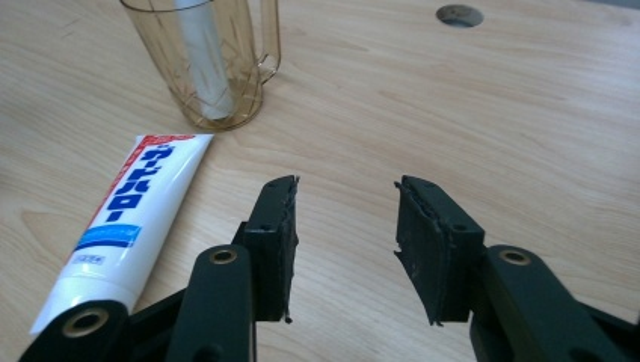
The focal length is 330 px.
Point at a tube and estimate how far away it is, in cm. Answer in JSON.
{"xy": [129, 222], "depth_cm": 18.3}
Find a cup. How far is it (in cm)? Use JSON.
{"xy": [207, 58], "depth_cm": 21.6}
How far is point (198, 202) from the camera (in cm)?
22.6
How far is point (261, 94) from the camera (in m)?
0.274
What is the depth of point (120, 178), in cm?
20.9
